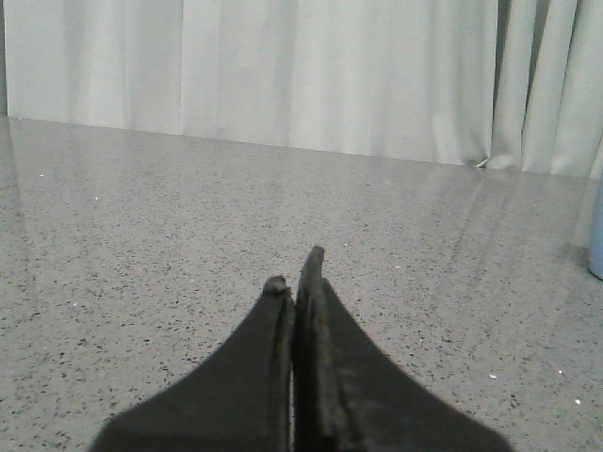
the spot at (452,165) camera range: 79.6 centimeters
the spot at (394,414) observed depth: 6.4 centimeters
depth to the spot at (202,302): 30.7 centimeters
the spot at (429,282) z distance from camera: 36.8 centimeters
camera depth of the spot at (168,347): 26.1 centimeters
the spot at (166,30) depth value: 72.4 centimeters
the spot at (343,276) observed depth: 36.4 centimeters
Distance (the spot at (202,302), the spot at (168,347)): 4.9 centimeters
